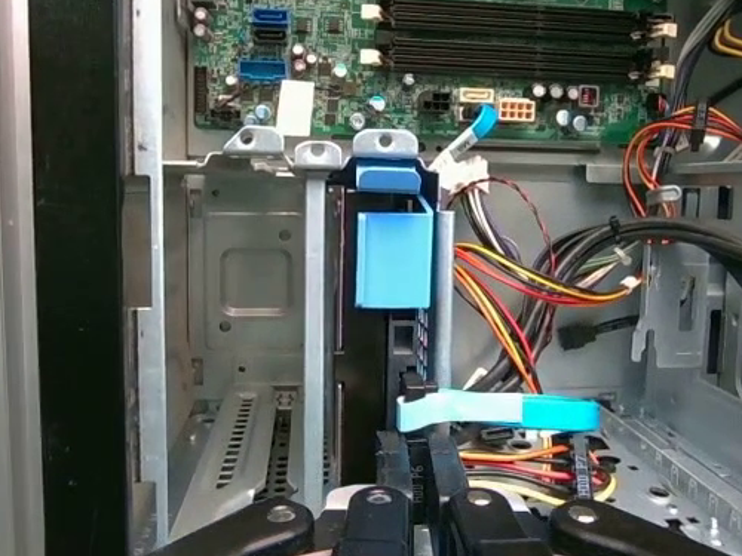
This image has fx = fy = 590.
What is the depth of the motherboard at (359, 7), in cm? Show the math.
Physical size ≈ 24.3 cm
Opposite edges: (192, 7), (665, 7)
Size in the image = 665 - 192 = 473 px
Depth = focal length × physical size / size in the image = 590 × 24.3 / 473 = 30.3 cm
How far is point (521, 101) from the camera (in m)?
0.296
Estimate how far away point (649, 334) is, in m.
0.285
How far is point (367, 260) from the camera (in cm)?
15.9
